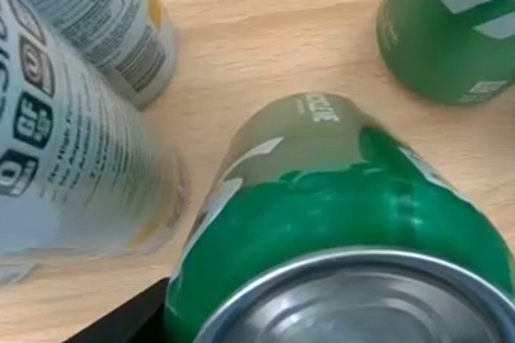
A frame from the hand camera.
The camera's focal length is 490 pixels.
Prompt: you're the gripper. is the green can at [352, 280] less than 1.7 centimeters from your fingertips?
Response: No

